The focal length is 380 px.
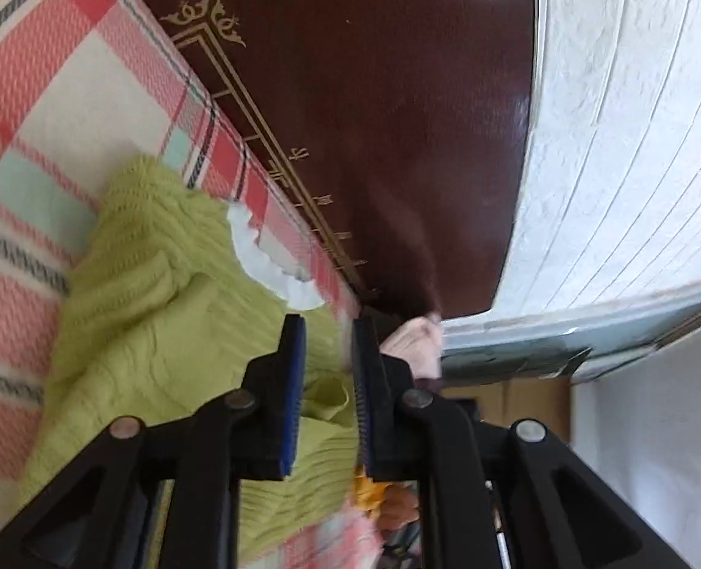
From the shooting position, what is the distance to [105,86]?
135 mm

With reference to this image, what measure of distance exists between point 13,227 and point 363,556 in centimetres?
61.1

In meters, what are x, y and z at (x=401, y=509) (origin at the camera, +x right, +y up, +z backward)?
(0.061, -0.264, -0.379)

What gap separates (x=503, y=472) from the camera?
0.070 metres

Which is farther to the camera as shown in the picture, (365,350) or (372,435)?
(365,350)

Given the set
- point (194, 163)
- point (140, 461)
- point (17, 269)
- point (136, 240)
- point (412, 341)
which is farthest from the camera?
point (412, 341)

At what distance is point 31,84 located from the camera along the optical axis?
0.093 m

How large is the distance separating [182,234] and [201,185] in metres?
0.045

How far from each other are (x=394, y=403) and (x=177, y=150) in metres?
0.187

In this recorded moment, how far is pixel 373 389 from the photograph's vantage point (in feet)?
0.293

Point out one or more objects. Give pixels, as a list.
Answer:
- lime green knitted sweater (148,313)
- yellow garment (374,496)
- white brick wall (648,93)
- white collar (270,265)
- dark wooden headboard (343,32)

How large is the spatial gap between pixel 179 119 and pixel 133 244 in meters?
0.091

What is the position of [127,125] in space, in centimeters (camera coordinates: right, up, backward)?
(-11.2, 7.7, -15.2)

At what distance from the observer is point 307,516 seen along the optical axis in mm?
306

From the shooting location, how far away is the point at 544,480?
58mm

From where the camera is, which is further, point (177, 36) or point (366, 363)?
point (177, 36)

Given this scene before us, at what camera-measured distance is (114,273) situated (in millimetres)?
139

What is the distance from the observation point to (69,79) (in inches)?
4.44
